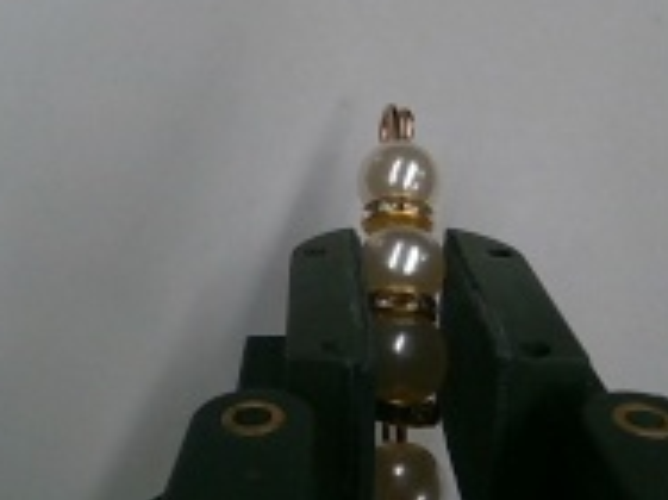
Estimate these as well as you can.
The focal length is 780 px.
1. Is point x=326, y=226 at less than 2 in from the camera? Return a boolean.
false
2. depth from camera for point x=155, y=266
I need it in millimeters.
142 mm
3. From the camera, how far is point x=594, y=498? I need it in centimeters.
6.7 cm
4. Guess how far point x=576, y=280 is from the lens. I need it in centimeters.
14.6 cm
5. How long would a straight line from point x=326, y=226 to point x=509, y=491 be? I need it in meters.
0.078 m
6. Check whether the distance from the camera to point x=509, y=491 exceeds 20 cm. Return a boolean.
false
